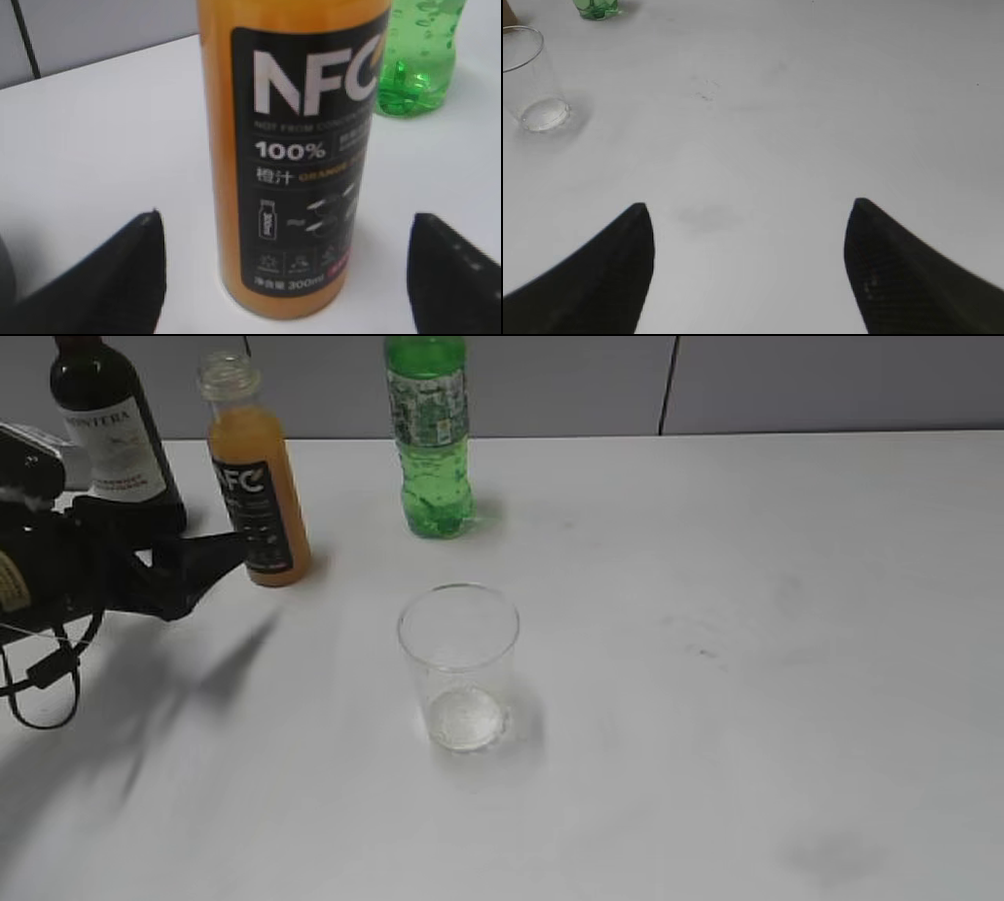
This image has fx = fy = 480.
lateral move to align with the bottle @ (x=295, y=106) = Right by 0.2 cm
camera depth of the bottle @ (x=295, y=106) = 12.3 cm
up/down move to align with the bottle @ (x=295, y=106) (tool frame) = Up by 3.3 cm
